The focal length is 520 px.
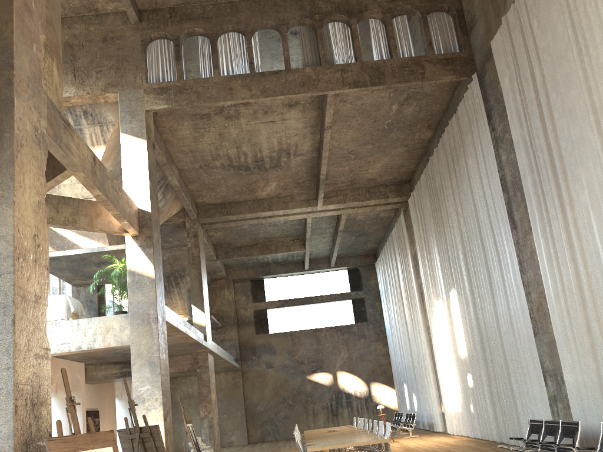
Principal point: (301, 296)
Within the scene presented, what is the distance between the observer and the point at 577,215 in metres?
8.69

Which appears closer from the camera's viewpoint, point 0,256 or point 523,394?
point 0,256

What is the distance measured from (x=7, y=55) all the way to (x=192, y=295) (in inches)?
560

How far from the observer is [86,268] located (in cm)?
1490

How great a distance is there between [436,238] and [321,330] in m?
12.5

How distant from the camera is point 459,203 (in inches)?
559

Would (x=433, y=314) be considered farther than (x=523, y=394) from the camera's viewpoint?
Yes

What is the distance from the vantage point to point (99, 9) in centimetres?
1265

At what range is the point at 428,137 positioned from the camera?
644 inches

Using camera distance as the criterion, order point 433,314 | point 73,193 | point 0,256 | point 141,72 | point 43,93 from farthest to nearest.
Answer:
point 433,314
point 73,193
point 141,72
point 43,93
point 0,256

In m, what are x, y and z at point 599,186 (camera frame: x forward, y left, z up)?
(7.97, -4.59, 1.69)

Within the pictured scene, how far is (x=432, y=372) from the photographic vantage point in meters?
19.2

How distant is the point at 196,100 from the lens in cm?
1228

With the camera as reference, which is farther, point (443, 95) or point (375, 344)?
point (375, 344)

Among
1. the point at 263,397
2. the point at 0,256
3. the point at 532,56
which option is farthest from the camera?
the point at 263,397

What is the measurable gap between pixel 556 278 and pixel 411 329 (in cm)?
1194

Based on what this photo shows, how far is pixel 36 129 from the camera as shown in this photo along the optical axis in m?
5.02

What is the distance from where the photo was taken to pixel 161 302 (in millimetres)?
11674

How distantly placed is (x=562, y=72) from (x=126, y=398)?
19530 mm

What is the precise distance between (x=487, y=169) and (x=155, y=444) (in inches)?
386

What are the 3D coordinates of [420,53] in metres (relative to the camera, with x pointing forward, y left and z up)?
(16.46, -3.77, 7.70)

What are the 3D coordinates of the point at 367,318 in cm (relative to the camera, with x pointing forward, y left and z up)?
(2821, -361, -121)

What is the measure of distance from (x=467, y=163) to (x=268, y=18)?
6146 mm
